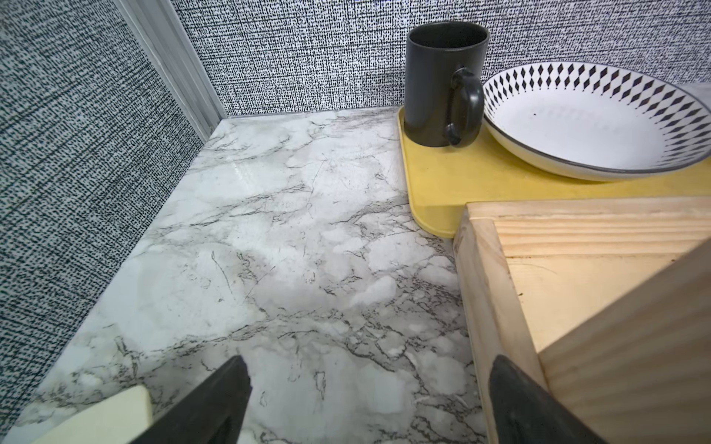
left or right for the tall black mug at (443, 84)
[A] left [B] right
[B] right

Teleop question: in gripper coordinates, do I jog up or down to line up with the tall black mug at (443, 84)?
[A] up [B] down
[A] up

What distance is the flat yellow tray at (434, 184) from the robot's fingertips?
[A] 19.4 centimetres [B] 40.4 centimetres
[A] 19.4 centimetres

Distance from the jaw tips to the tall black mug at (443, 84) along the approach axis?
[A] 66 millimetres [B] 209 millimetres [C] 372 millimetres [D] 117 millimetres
[B] 209 millimetres

